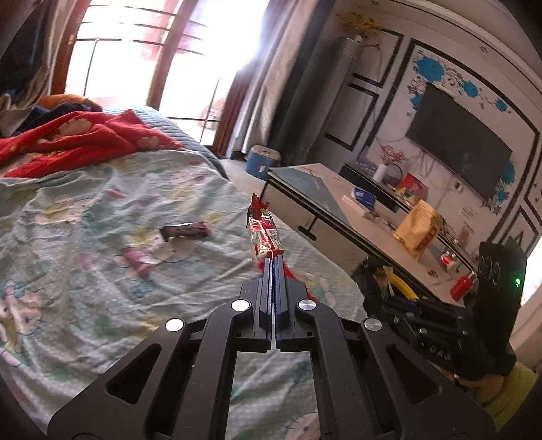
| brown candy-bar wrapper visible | yes |
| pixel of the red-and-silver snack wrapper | x=264, y=232 |
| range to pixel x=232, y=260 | 28 centimetres |
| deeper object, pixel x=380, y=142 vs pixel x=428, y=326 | pixel x=380, y=142 |
